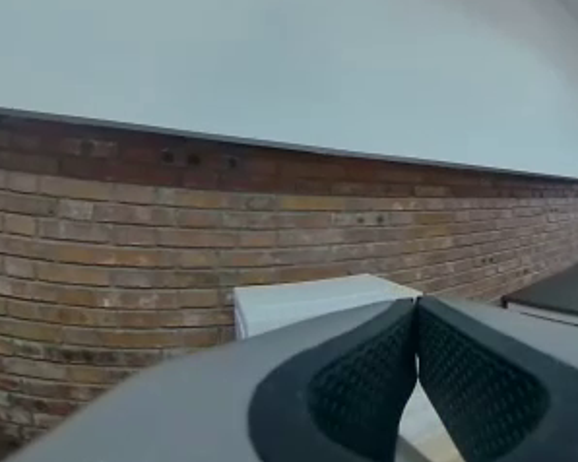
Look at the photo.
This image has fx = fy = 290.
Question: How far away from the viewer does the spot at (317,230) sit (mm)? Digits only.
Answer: 1073

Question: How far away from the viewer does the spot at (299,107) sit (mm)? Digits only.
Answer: 879

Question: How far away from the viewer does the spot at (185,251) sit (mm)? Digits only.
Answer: 971

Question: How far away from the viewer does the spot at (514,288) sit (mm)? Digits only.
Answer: 1403

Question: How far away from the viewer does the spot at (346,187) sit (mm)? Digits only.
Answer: 1091

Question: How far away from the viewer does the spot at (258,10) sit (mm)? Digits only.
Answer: 817

